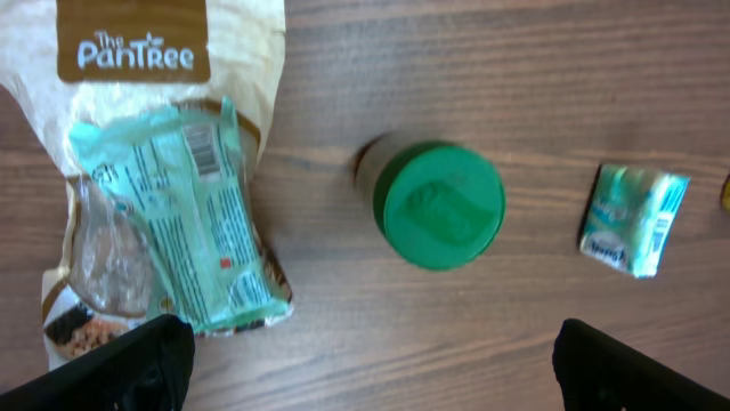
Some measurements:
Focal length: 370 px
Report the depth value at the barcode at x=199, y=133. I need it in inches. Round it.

Roughly 7 in.

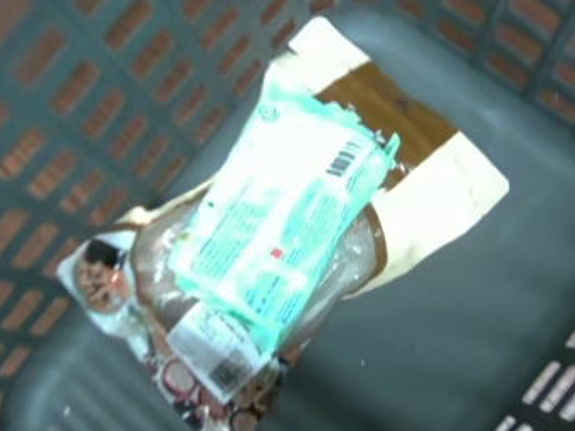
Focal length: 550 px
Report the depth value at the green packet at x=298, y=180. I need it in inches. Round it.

Roughly 11 in.

